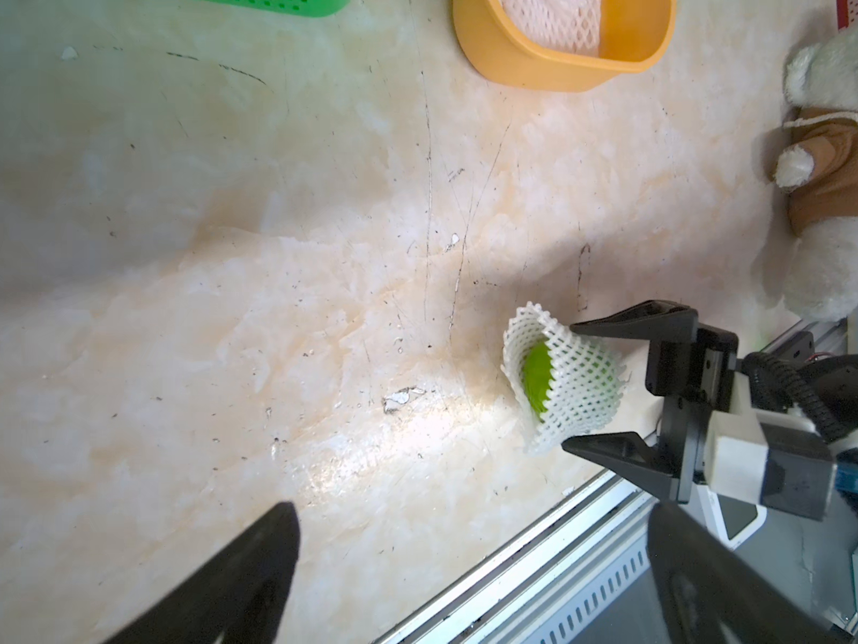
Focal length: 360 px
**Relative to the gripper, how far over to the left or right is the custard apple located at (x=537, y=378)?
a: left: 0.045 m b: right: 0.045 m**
b

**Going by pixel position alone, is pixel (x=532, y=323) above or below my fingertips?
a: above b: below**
a

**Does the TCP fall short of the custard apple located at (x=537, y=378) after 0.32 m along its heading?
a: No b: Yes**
a

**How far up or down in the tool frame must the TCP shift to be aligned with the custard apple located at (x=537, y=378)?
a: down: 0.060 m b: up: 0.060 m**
a

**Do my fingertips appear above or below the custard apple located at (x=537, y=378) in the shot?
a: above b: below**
b

